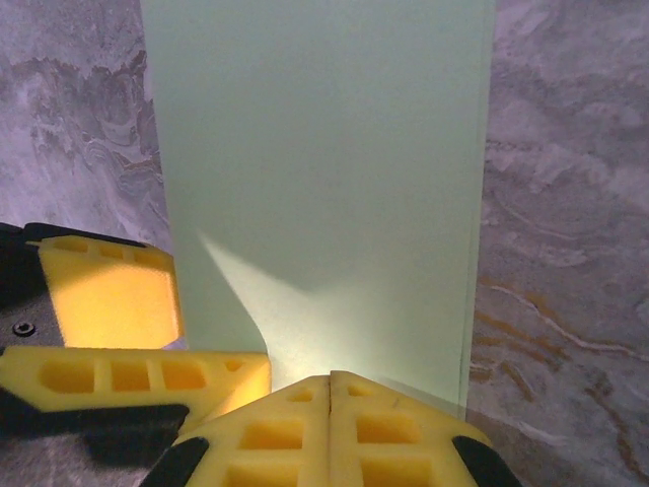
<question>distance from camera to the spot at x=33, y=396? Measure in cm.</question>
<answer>7 centimeters</answer>
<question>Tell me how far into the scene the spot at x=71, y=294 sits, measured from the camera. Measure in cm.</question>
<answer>13 centimeters</answer>
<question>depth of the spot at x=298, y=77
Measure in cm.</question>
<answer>10 centimeters</answer>
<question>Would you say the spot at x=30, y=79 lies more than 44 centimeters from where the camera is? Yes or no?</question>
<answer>no</answer>
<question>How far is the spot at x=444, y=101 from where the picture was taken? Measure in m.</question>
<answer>0.08 meters</answer>
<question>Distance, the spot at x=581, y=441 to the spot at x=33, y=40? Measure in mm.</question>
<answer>348 millimeters</answer>
